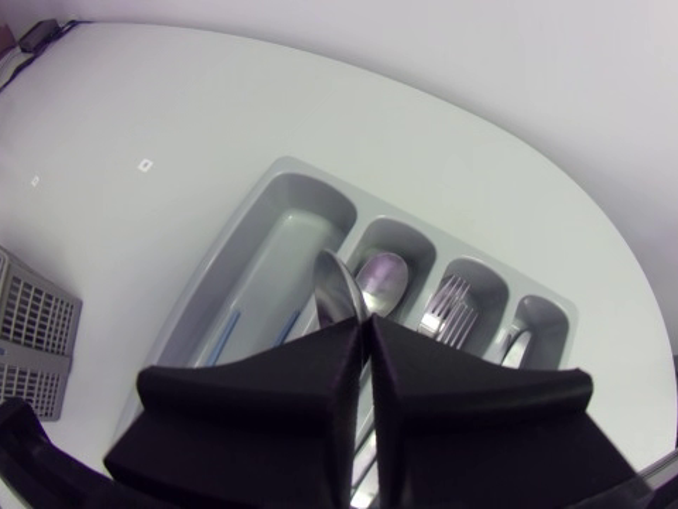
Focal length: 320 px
The camera is separated from the grey plastic drawer tray at (x=277, y=241) by 0.288 m.
Comparing point (x=225, y=468) with point (x=415, y=115), the nearer to the camera is point (x=225, y=468).
The Euclidean distance from the grey plastic drawer tray at (x=277, y=241) to point (x=225, y=468) measures 0.259 m.
Seen from the camera, point (x=254, y=194) lies at a depth of 0.241 m.
The depth of point (x=173, y=129) is 0.338 m.
From the viewpoint of this photo, point (x=170, y=215) is 0.296 m away.
